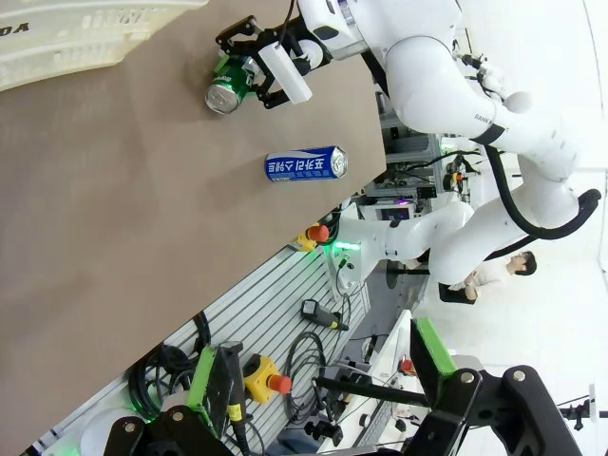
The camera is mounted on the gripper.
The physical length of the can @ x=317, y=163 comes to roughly 5.5 inches.
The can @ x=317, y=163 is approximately 1.9 inches in width.
